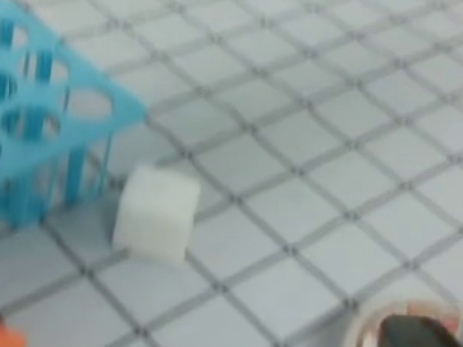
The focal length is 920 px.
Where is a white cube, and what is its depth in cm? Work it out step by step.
Location: (156, 212)
Opposite edges: (147, 259), (165, 168)
Size in pixels = √((165 − 147)² + (259 − 168)²) = 93 px
True size ≈ 4.5 cm
Distance = focal length × true size ÷ size in pixels = 920 × 4.5 ÷ 93 = 44.5 cm
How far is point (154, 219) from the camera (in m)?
0.427
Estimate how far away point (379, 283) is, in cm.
45.5
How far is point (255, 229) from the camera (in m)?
0.468
